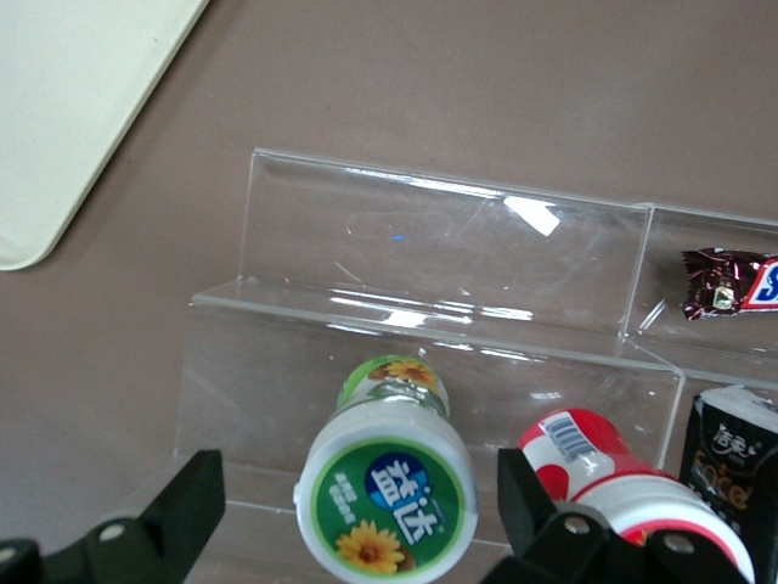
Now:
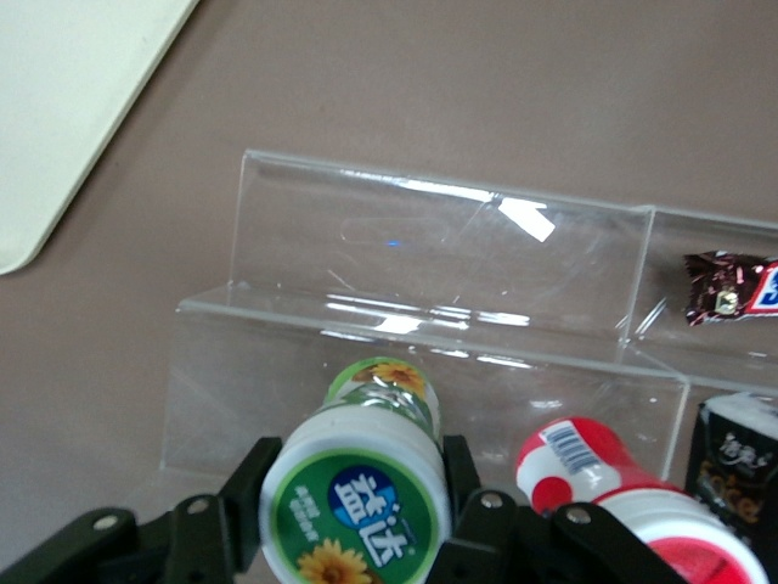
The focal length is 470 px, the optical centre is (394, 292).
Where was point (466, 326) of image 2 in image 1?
[469, 320]
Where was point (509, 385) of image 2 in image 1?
[511, 377]
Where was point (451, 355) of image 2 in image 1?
[454, 348]
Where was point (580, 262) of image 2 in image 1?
[581, 258]
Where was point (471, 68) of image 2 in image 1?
[475, 68]
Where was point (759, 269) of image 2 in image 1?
[755, 265]
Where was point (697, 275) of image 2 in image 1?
[695, 271]
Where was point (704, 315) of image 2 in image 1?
[701, 310]
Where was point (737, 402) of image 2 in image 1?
[730, 394]
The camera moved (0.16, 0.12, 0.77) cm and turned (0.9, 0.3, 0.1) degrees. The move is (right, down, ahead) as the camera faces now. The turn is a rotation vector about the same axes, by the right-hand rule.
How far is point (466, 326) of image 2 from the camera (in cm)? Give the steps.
Same point in image 1: (469, 320)
Lens distortion: small
With the camera's turn undone = (469, 320) rotated by (-0.9, -0.3, -0.1) degrees = (467, 327)
Parallax in x = 467 - 466 = 1 px, too small to triangulate
Depth by eye ~ 28.6 cm
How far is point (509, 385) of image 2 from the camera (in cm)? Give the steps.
Same point in image 1: (511, 377)
Lens distortion: small
With the camera's turn undone = (511, 377) rotated by (-0.9, -0.3, -0.1) degrees = (509, 384)
Parallax in y = 384 - 385 = -1 px, too small to triangulate
Depth by eye ~ 28.5 cm
